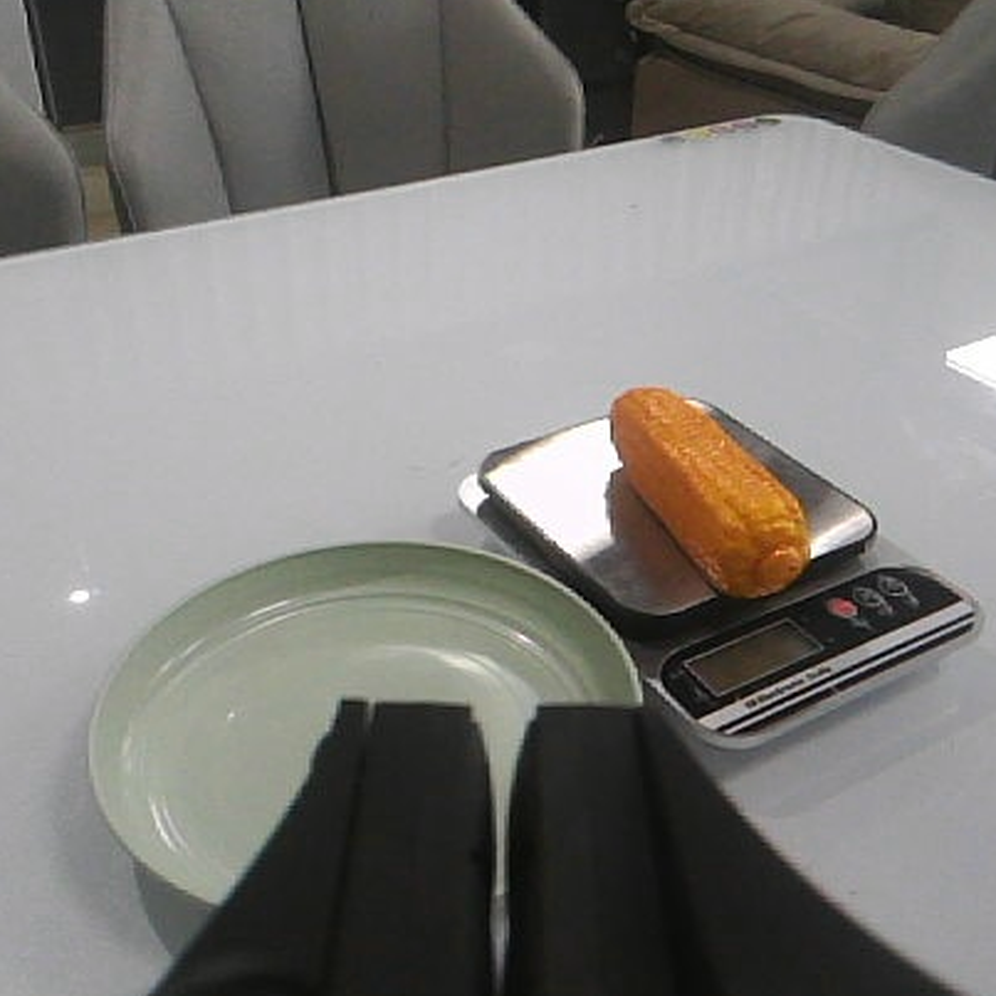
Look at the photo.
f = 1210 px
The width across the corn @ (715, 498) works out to 1.7 inches.
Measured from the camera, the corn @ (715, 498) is 18.6 inches away.
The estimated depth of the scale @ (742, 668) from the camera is 18.4 inches.
